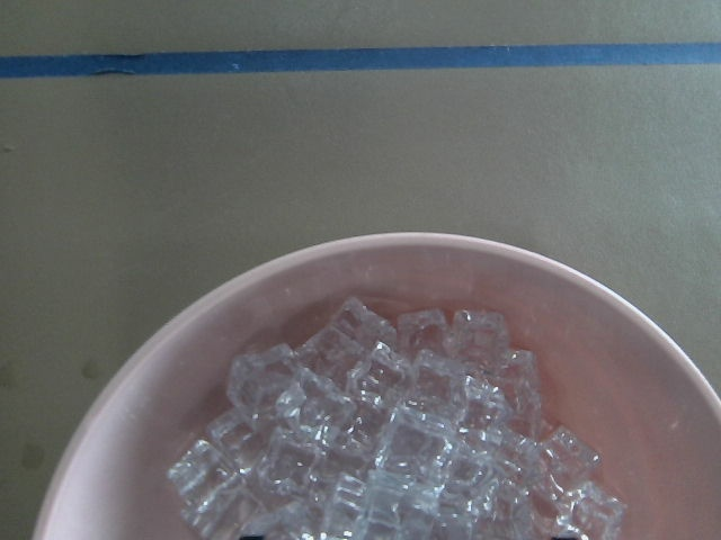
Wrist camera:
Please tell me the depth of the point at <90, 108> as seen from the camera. 23.7 cm.
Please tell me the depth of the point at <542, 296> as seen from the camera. 16.2 cm.
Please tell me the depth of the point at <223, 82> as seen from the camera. 24.1 cm.
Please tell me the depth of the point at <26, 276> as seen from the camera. 23.2 cm.
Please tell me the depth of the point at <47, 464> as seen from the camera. 22.8 cm.
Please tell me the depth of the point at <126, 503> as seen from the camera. 16.9 cm.
